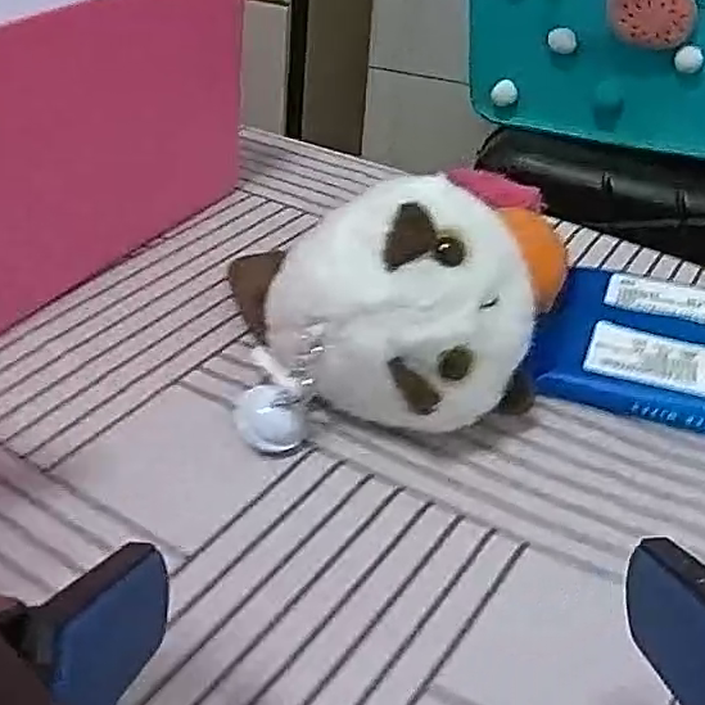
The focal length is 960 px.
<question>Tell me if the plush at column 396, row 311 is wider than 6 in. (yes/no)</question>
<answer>no</answer>
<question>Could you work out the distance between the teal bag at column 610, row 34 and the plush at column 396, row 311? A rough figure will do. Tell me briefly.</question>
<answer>Close to 27 in.</answer>
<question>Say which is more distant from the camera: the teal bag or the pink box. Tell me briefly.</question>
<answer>The farther one is the teal bag.</answer>
